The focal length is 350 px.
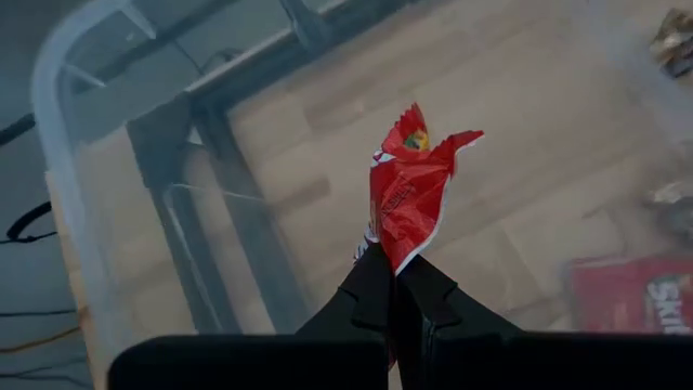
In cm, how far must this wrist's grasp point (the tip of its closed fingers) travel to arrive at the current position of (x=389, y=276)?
2.8

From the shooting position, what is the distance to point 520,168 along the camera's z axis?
24.0 centimetres

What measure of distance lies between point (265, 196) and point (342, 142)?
0.073m

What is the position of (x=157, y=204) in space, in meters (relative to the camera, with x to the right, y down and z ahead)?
(-0.155, 0.005, 0.282)

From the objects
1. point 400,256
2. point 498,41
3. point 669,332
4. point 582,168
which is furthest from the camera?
point 498,41

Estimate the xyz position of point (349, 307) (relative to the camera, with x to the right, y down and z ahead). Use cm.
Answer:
(0.0, 2.1, 6.6)

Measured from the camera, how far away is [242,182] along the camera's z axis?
0.281 metres

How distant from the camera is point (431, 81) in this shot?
10.38 inches

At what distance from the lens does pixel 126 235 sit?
11.56 inches

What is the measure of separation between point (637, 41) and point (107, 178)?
42.4cm

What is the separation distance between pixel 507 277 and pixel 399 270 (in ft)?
0.575

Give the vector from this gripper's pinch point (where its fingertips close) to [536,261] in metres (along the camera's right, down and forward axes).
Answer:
(0.113, 0.022, 0.118)

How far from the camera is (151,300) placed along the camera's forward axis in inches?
10.97

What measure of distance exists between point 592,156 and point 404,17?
0.172 metres

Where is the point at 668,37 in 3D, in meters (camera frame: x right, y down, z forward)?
(0.200, -0.100, 0.217)

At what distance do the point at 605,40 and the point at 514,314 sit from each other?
200 millimetres

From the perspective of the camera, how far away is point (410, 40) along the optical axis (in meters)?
0.273

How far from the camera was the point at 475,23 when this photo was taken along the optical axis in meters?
0.265

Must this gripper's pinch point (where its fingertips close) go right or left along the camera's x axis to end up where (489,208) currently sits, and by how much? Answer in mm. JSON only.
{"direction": "right", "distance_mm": 86}

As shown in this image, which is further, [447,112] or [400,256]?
[447,112]

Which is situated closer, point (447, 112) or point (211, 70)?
point (447, 112)

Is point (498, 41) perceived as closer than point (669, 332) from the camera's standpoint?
No

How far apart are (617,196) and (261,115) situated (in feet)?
0.862

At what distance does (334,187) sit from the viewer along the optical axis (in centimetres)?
26.4

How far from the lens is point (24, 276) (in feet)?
2.443

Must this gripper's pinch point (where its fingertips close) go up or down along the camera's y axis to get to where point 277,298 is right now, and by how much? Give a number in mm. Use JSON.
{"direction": "down", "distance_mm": 55}

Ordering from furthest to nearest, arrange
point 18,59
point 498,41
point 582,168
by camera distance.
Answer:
point 18,59
point 498,41
point 582,168
